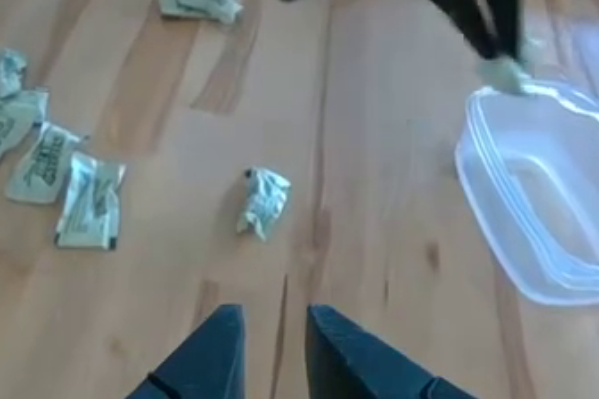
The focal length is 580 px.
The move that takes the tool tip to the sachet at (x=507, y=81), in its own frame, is 12 cm right, 3 cm up and 19 cm forward.
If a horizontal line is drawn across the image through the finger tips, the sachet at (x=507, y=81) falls above it.
